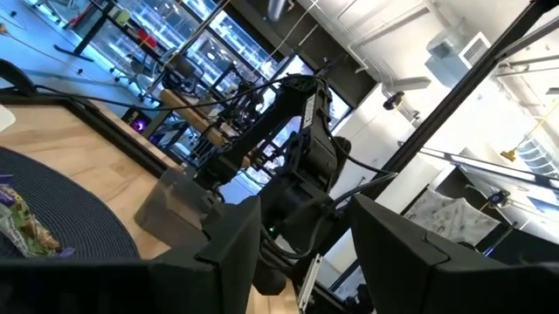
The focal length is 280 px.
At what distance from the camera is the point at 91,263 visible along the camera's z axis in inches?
1.37

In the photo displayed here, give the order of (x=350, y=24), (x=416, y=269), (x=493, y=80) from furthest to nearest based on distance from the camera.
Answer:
(x=350, y=24)
(x=493, y=80)
(x=416, y=269)

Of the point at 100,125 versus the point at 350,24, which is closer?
the point at 100,125

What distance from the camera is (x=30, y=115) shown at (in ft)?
1.733

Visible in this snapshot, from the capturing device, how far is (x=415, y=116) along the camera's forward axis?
4.206 metres

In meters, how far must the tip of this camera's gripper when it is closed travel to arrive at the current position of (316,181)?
0.310

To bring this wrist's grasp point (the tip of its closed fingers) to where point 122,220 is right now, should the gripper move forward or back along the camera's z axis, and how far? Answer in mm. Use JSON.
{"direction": "forward", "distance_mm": 366}

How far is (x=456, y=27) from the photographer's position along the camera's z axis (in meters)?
2.530

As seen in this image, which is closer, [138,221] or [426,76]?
[138,221]

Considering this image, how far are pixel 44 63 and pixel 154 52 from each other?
132.4cm

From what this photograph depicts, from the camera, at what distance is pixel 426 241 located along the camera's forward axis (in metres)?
0.068

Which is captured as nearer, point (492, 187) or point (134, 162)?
point (134, 162)

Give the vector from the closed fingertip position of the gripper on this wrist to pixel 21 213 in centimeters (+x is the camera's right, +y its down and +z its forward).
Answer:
(-30.0, 4.0, 20.2)

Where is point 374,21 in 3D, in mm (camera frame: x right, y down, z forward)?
(1154, -1724, 3491)

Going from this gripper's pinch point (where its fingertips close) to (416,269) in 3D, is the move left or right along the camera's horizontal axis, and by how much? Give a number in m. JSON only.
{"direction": "right", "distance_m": 0.020}

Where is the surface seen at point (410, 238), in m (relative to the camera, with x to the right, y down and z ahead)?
(0.032, 0.020, 0.070)

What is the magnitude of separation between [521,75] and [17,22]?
5.522m

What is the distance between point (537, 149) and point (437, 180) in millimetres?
1498

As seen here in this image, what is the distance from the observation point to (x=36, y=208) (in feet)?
1.188

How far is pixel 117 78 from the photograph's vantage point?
4172mm

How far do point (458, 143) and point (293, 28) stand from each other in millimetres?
2824

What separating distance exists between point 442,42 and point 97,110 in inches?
107.98

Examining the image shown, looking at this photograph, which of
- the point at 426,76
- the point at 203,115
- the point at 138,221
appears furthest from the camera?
the point at 426,76

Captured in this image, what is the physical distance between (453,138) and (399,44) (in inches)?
54.62

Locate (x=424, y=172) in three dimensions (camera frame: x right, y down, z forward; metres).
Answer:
(2.075, 0.179, 4.098)

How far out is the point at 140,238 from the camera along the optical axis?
470 mm

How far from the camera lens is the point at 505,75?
2.663 metres
